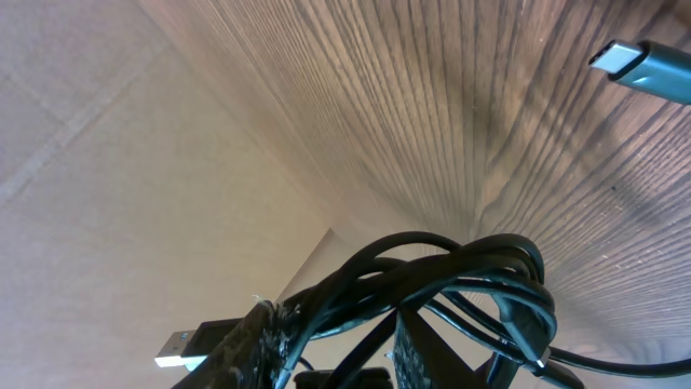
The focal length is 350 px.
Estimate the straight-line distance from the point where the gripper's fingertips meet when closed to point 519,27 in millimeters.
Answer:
118

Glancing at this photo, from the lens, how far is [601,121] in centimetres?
13.7

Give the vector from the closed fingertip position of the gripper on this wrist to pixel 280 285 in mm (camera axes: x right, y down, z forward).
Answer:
(-158, 201, 794)

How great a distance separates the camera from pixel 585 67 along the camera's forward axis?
122 millimetres

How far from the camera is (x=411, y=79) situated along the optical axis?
187mm

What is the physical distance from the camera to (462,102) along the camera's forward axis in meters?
0.177

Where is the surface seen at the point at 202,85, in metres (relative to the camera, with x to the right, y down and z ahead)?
(-0.183, -0.140, 0.456)

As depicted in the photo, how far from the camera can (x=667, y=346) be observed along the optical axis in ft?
0.909

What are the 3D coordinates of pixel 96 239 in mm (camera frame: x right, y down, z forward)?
(-326, 62, 461)

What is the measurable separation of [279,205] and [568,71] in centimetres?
64.0

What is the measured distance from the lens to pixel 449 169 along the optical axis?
247mm

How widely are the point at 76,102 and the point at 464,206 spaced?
40.4cm

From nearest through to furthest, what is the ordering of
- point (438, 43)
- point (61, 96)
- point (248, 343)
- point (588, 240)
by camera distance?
point (248, 343) → point (438, 43) → point (588, 240) → point (61, 96)

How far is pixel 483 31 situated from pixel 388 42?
2.01 inches

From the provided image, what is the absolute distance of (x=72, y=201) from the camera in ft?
1.355

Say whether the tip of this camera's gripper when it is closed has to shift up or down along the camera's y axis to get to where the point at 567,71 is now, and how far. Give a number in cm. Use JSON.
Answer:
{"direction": "up", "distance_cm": 7.9}

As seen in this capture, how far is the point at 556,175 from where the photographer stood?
182 mm

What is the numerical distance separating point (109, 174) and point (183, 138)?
3.97 inches

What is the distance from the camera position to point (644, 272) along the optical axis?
0.209 meters

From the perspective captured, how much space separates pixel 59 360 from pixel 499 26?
672 millimetres

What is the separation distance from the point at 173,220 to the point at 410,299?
1.702ft

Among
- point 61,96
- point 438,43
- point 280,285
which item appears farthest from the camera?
point 280,285

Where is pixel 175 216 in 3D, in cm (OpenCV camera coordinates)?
(-25.9, 3.7, 54.1)

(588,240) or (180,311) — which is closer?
(588,240)

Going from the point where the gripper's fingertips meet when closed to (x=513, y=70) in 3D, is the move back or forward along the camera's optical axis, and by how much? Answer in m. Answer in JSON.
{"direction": "forward", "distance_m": 0.047}

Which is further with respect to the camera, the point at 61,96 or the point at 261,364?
the point at 61,96

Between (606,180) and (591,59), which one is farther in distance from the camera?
(606,180)
